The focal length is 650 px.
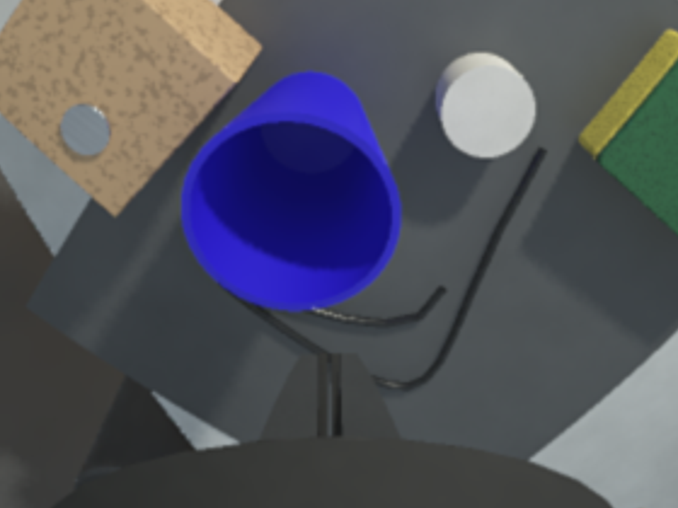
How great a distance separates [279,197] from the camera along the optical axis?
0.29 m

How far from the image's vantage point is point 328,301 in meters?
0.23

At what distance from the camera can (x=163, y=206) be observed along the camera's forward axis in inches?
12.86

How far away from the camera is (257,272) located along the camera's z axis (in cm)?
24.2

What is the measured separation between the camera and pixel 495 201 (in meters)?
0.32

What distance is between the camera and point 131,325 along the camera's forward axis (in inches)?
14.42

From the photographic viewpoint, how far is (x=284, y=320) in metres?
0.36

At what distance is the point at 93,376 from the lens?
33.76 inches
